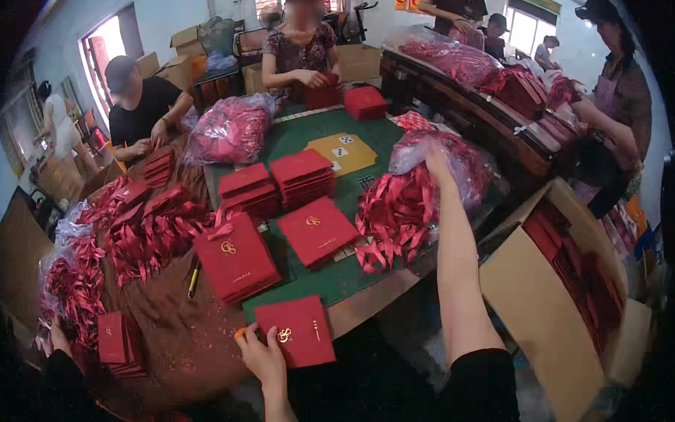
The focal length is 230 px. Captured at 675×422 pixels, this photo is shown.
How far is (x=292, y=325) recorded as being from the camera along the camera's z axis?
404mm

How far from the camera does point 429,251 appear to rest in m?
0.50

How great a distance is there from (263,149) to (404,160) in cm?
45.5

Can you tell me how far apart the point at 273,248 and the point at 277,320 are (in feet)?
0.58

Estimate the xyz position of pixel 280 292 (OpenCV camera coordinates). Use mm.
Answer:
(-122, 175, 451)

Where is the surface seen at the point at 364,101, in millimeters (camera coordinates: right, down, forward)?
(131, -518, 975)

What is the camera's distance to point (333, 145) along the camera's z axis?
0.78 meters

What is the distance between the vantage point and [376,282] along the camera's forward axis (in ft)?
1.55

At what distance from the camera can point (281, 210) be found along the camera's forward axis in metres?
0.56

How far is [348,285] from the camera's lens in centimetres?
46.6

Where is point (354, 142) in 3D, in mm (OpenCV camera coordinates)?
(63, -249, 795)

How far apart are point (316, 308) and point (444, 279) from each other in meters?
0.25

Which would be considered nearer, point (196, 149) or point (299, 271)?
point (299, 271)

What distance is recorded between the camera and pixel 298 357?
0.37 m

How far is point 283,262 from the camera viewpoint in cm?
50.0

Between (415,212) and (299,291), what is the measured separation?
1.081 feet

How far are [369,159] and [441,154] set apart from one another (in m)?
0.27

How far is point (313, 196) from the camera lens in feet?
1.88

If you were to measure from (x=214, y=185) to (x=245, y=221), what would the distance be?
0.30 meters
